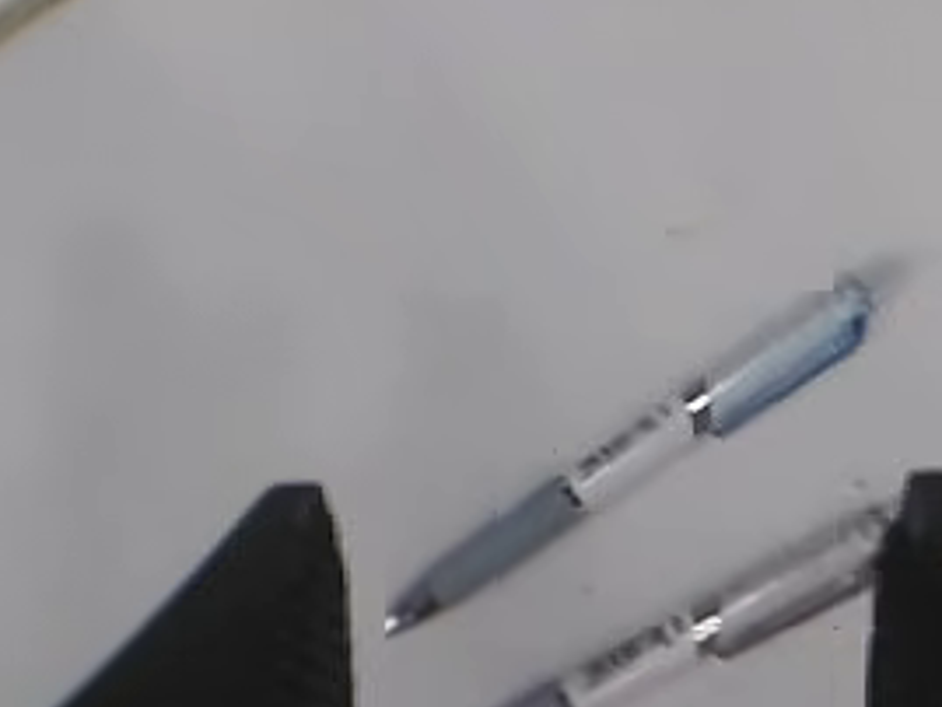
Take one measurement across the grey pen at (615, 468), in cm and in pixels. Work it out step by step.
Actual span ≈ 14.0 cm
Endpoints: (387, 620), (880, 292)
Apparent span = √((880 - 387)² + (620 - 292)²) = 592 px
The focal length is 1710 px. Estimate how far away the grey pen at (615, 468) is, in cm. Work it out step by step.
Distance from the camera = focal length · actual span / apparent span = 1710 · 14.0 / 592 = 40.4 cm
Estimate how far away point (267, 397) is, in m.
0.42
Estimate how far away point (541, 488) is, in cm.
40.5
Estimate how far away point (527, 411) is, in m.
0.41
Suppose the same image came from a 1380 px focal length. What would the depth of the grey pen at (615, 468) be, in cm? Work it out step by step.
Distance from the camera = focal length · actual span / apparent span = 1380 · 14.0 / 592 = 32.6 cm
